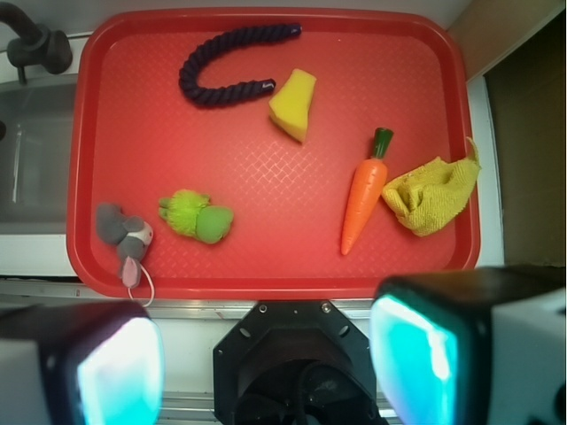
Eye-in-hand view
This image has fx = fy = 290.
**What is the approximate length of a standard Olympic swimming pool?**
A standard Olympic swimming pool is 50 metres long.

**Work out how far the red tray near (266, 279) is from the camera's viewpoint.**
About 288 mm

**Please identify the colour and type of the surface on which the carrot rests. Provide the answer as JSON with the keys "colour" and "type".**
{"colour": "red", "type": "tray"}

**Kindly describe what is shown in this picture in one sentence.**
The picture shows several small items, including a carrot, a dark rope, a yellow cloth and a grey toy mouse, spread out in a tray beside a sink, with parts of a gripper visible at the bottom.

**How far away from the viewer does the spot at pixel (353, 314) sit?**
About 287 mm

**Along the viewing direction, how far away is the spot at pixel (505, 90)?**
About 295 mm

**How far does the camera sit from the spot at pixel (534, 108)?**
About 260 mm

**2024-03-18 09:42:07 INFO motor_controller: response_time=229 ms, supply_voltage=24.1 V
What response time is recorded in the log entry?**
The recorded response time is 229 ms.

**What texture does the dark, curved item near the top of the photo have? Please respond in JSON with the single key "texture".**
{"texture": "twisted, like rope"}

